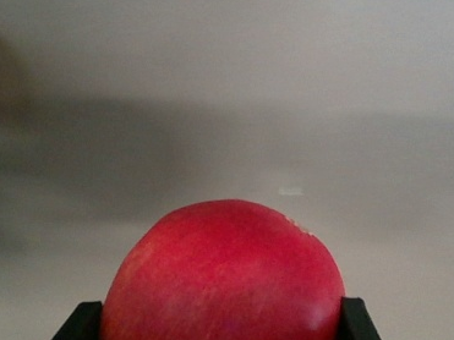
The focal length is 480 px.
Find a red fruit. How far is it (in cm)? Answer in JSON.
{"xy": [220, 310], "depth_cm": 12.1}
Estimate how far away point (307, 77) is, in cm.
24.1
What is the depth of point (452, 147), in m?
0.258
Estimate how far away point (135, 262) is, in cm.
14.0
